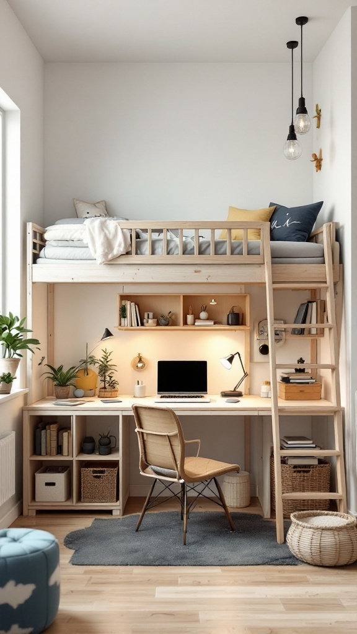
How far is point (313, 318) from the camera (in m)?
4.355
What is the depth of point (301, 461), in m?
4.180
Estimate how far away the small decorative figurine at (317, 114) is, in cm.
461.3
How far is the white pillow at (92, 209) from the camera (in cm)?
467.6
